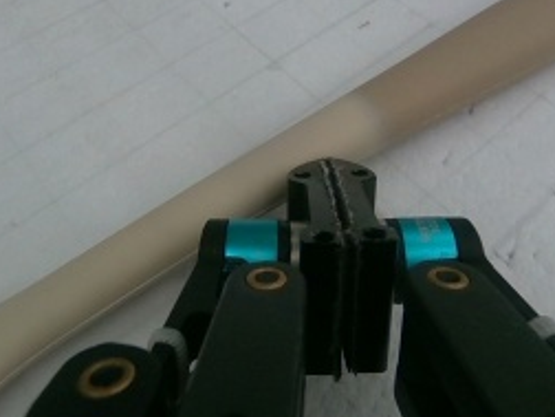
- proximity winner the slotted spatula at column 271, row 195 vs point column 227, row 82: slotted spatula at column 271, row 195
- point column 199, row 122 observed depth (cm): 12.7
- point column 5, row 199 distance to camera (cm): 11.7
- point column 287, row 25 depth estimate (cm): 14.4
